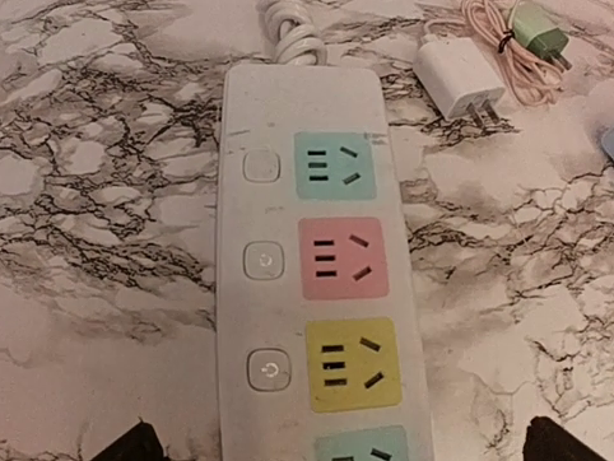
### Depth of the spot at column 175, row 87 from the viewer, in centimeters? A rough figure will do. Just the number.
23

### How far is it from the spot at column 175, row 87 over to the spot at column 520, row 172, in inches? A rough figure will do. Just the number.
8

